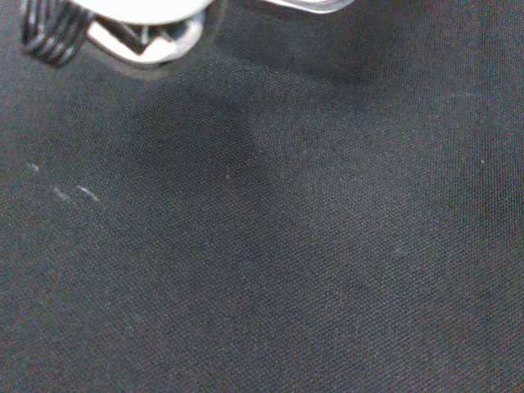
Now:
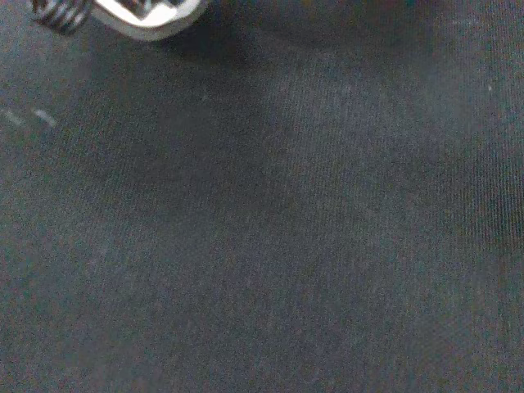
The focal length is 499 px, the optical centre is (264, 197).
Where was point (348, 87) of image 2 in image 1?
[353, 165]
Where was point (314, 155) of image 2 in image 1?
[323, 229]
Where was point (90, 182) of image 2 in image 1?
[128, 253]
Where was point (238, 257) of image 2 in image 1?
[256, 323]
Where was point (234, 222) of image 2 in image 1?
[252, 290]
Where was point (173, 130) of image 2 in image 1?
[200, 205]
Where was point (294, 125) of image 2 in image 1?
[305, 200]
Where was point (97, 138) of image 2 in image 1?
[133, 213]
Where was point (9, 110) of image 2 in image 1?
[56, 187]
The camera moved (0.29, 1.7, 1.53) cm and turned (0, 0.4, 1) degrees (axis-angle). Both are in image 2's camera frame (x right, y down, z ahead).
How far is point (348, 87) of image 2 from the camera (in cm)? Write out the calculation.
In image 1: (353, 165)
Lens distortion: small
With the camera's turn undone = (353, 165) rotated by (0, -0.4, -1) degrees = (349, 164)
Parallax in y = 164 − 87 = 77 px
Pixels from centre = 164 − 197 = -33 px
Depth = (focal length × move down − pixels from centre × move ahead) / parallax = (499 × 1.7 − (-33) × 1.53) / 77 = (848.3 − (-50.49)) / 77 = 898.79 / 77 = 11.7 cm
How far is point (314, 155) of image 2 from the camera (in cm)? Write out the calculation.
In image 1: (323, 229)
Lens distortion: small
With the camera's turn undone = (323, 229) rotated by (0, -0.4, -1) degrees = (320, 228)
Parallax in y = 228 − 155 = 73 px
Pixels from centre = 228 − 197 = 31 px
Depth = (focal length × move down − pixels from centre × move ahead) / parallax = (499 × 1.7 − 31 × 1.53) / 73 = (848.3 − 47.43) / 73 = 800.87 / 73 = 11.0 cm
